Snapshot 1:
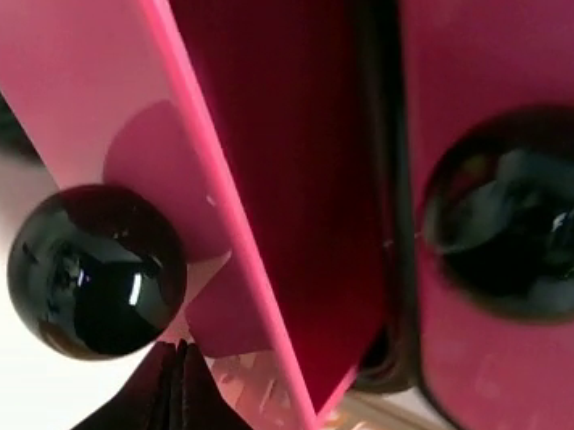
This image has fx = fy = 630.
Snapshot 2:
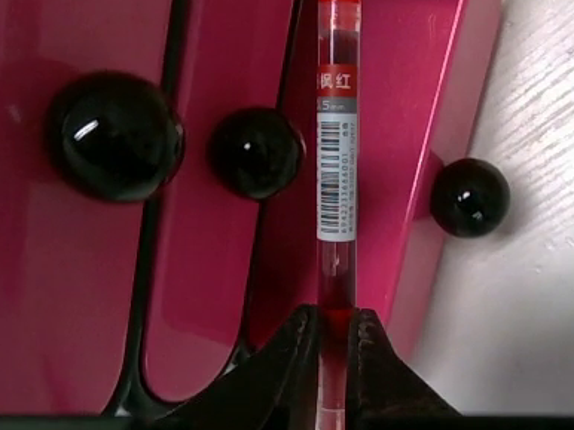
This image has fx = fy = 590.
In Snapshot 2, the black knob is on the left.
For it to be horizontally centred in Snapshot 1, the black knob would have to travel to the right.
